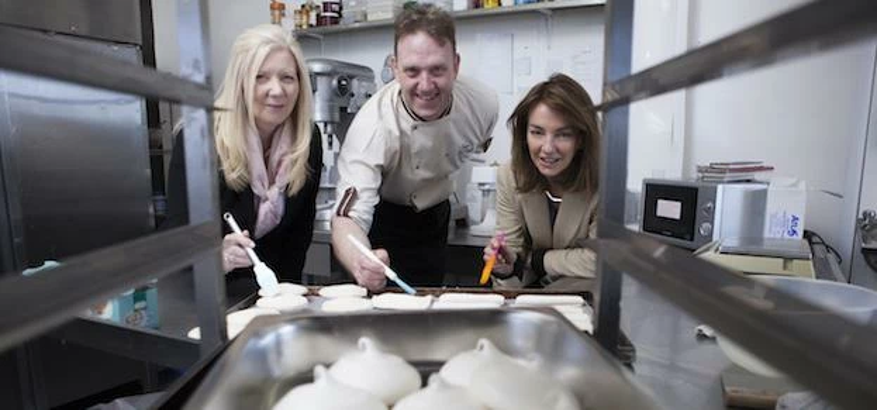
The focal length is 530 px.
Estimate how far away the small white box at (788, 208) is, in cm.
186.8
